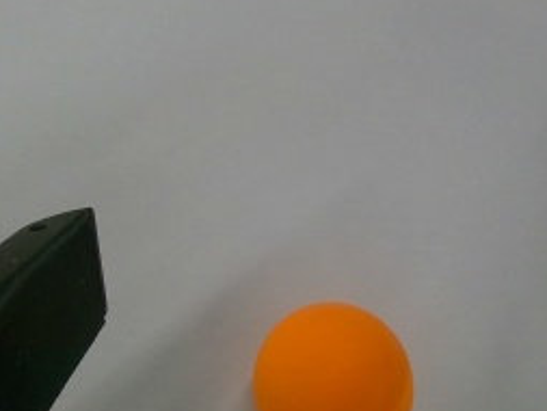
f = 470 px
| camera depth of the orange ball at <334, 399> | 10.3 centimeters |
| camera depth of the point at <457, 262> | 16.9 centimeters |
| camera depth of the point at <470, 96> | 21.8 centimeters |
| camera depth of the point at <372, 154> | 19.0 centimeters |
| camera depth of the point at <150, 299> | 14.4 centimeters |
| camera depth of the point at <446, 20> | 24.7 centimeters |
